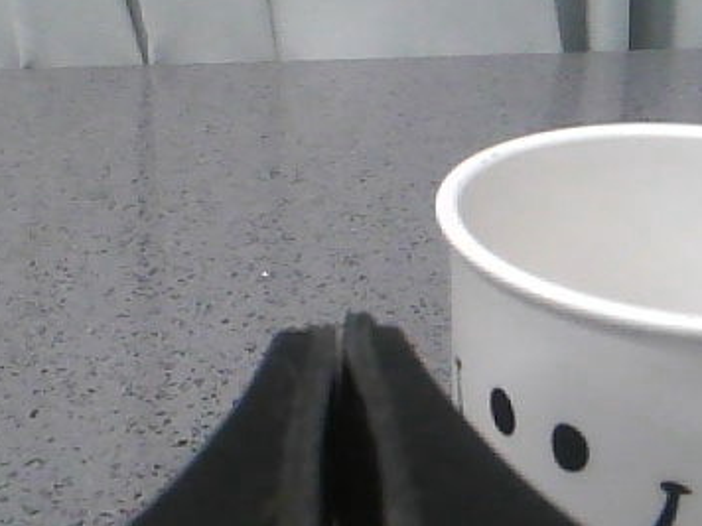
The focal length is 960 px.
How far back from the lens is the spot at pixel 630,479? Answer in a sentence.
The spot at pixel 630,479 appears at a camera distance of 16.2 centimetres.
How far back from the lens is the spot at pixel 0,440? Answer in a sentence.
The spot at pixel 0,440 appears at a camera distance of 27.2 centimetres.
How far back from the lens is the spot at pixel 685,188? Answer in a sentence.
The spot at pixel 685,188 appears at a camera distance of 22.5 centimetres.
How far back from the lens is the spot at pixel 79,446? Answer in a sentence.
The spot at pixel 79,446 appears at a camera distance of 26.8 centimetres.
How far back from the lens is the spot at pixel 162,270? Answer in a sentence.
The spot at pixel 162,270 appears at a camera distance of 36.1 centimetres.
